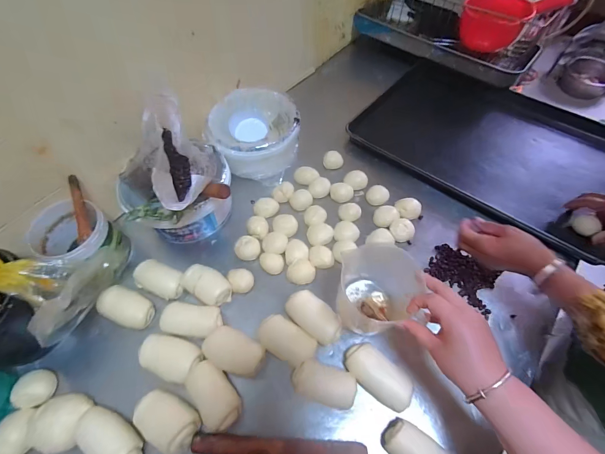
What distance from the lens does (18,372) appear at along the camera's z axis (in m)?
0.480

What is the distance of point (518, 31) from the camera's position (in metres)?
0.807

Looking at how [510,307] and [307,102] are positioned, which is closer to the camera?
[510,307]

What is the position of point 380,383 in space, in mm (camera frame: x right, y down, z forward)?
(117, 237, 455)

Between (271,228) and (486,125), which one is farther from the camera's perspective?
(486,125)

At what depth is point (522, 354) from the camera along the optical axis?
0.488 metres

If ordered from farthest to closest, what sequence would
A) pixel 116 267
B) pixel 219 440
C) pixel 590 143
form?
1. pixel 590 143
2. pixel 116 267
3. pixel 219 440

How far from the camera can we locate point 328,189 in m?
0.674

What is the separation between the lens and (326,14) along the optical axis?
85.6 cm

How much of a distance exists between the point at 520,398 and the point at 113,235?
25.34 inches

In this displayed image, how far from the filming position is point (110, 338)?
1.706ft

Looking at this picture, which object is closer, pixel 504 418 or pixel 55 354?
pixel 504 418

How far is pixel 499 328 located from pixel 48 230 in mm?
812

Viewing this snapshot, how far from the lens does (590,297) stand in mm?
379

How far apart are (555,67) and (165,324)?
2.760 meters

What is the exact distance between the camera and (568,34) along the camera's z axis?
1.912 m

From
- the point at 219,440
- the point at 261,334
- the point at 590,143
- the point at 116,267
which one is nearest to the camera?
the point at 219,440

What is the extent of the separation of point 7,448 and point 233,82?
75.6 cm

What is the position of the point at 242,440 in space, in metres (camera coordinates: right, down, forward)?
(-0.083, 0.297, 0.418)

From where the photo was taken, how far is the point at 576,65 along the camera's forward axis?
1963mm

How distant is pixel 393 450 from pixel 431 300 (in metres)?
0.227

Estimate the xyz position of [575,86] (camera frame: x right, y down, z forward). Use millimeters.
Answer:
(1776, -911, 1959)

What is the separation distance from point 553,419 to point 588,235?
0.440 meters
